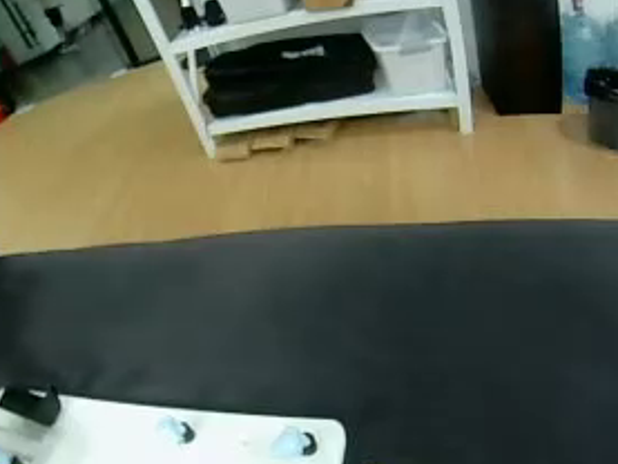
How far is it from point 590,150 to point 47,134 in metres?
3.311

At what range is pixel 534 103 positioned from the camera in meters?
1.827

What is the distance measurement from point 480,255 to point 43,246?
2.034 meters

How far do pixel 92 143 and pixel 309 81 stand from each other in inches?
58.31

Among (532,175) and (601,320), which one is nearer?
(601,320)

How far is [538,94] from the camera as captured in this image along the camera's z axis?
179.3cm

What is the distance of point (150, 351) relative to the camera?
0.346 meters

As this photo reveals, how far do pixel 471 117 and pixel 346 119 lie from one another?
57.2cm

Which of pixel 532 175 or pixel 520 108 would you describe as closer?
pixel 532 175

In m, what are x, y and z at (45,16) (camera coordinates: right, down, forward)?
(-2.020, -1.903, 3.201)

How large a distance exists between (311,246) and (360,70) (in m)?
1.622

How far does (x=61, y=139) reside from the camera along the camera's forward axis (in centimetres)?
284.9

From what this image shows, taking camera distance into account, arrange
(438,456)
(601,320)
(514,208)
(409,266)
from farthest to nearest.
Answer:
(514,208)
(409,266)
(601,320)
(438,456)

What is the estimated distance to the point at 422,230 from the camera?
387 millimetres

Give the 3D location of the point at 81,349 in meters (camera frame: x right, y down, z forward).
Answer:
(-0.193, 0.098, 0.361)

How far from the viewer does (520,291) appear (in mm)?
321

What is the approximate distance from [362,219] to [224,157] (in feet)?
2.587

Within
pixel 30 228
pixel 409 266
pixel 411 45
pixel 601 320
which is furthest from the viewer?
pixel 30 228

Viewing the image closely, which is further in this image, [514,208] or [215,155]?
[215,155]

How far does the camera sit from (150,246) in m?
0.452

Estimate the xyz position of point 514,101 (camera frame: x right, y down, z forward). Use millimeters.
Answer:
(893, -577, 1844)

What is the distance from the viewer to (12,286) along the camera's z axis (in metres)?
0.461

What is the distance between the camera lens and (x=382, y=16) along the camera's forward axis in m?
1.820
